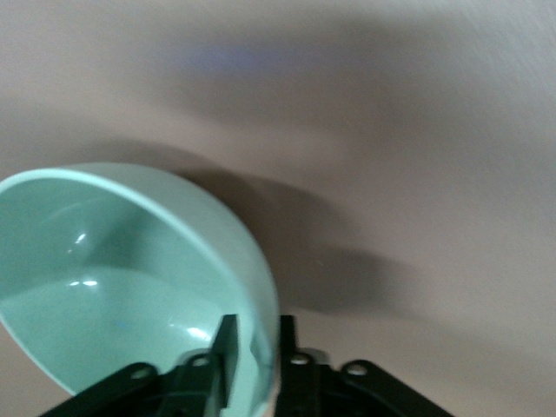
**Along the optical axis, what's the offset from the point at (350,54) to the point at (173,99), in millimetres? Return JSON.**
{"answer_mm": 26}

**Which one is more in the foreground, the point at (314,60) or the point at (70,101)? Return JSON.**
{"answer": "point at (314,60)"}

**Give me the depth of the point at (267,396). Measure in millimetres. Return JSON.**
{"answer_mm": 127}

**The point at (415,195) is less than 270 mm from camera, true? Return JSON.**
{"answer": true}

